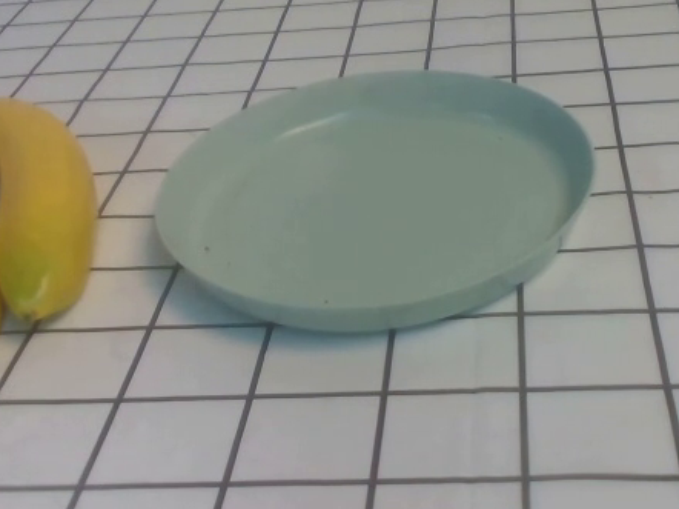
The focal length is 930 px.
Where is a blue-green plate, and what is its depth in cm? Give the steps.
Pixel: (378, 202)
Edge pixels: (155, 221), (590, 184)
Size in the image = sqrt((590 - 155)^2 + (221 - 184)^2) = 437 px
Actual size: about 18.4 cm
Depth = focal length * actual size / size in the image = 930 * 18.4 / 437 = 39.2 cm
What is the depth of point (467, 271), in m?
0.372
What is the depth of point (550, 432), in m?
0.307
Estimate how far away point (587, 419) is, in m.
0.311
